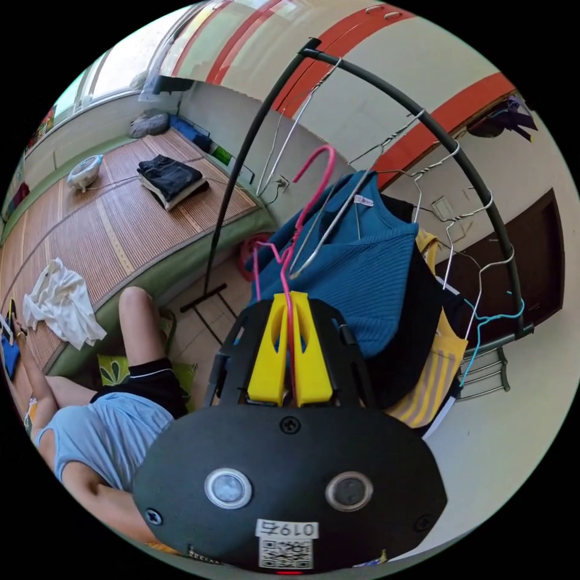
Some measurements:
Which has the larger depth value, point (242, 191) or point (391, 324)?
point (242, 191)
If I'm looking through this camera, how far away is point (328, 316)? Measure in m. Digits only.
0.094
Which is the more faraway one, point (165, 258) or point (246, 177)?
point (246, 177)
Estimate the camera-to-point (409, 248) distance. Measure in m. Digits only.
0.122
